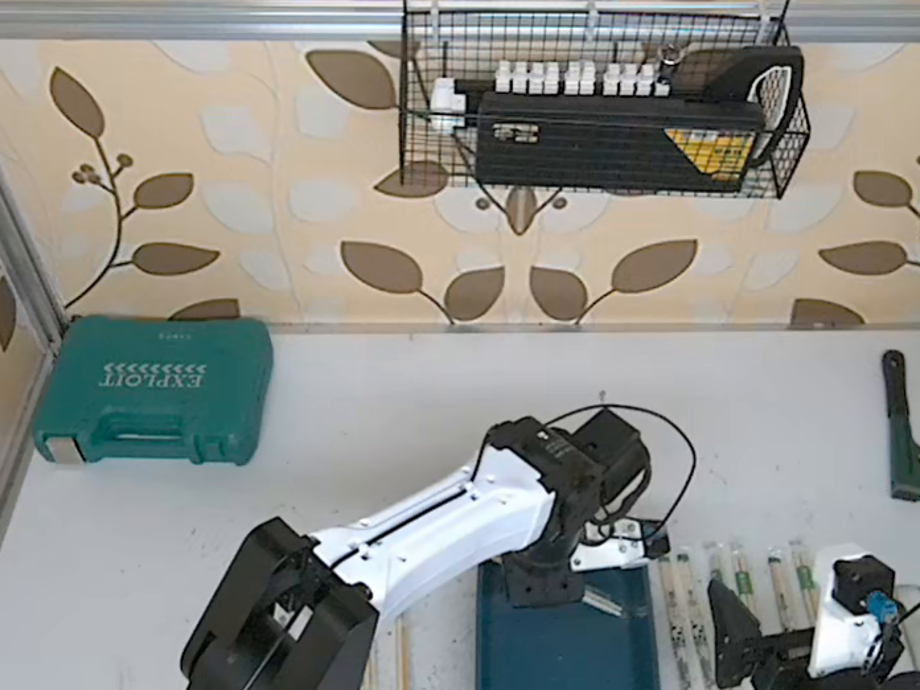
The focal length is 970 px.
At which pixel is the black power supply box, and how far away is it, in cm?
(526, 142), 85.0 cm
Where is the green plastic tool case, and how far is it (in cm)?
(192, 390), 111.0 cm
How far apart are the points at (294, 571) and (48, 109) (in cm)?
70.6
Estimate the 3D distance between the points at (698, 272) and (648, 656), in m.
0.52
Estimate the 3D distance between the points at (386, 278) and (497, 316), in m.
0.15
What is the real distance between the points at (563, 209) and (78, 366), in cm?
59.1
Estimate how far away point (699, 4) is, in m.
0.93
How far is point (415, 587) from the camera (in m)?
0.60
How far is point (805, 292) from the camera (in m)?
1.22
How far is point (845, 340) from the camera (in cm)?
122.7
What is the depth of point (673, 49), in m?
0.94
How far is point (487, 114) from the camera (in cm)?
83.6
